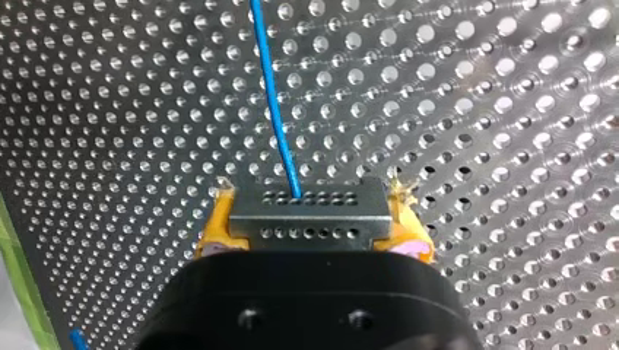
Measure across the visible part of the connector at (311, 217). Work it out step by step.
True size ≈ 4.3 cm
Edge pixels: (228, 223), (388, 212)
Size in the image = √((388 − 228)² + (223 − 212)²) = 160 px
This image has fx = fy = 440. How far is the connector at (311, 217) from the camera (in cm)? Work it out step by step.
Depth = focal length × true size ÷ size in the image = 440 × 4.3 ÷ 160 = 11.8 cm
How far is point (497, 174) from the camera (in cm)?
25.7
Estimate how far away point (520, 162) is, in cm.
24.9
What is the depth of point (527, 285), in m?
0.279
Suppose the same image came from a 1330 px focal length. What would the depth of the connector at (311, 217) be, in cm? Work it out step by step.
Depth = focal length × true size ÷ size in the image = 1330 × 4.3 ÷ 160 = 35.7 cm
